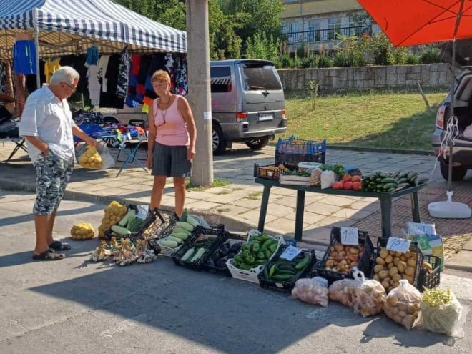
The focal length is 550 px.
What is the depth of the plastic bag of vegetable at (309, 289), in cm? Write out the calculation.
Edges: (291, 292), (328, 292)
Physical size ~ 30.0 cm
Size in the image = 328 - 291 = 37 px
Distance = focal length * physical size / size in the image = 550 * 30.0 / 37 = 445.9 cm
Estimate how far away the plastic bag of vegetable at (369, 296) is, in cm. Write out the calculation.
Edges: (369, 279), (369, 317)
Physical size ~ 28.8 cm
Size in the image = 317 - 279 = 38 px
Distance = focal length * physical size / size in the image = 550 * 28.8 / 38 = 416.8 cm
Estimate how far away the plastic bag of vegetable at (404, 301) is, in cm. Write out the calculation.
Edges: (387, 293), (418, 322)
Physical size ~ 30.8 cm
Size in the image = sqrt((418 - 387)**2 + (322 - 293)**2) = 42 px
Distance = focal length * physical size / size in the image = 550 * 30.8 / 42 = 403.3 cm
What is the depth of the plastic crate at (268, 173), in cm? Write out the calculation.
Edges: (253, 170), (280, 172)
Physical size ~ 29.0 cm
Size in the image = sqrt((280 - 253)**2 + (172 - 170)**2) = 27 px
Distance = focal length * physical size / size in the image = 550 * 29.0 / 27 = 590.7 cm
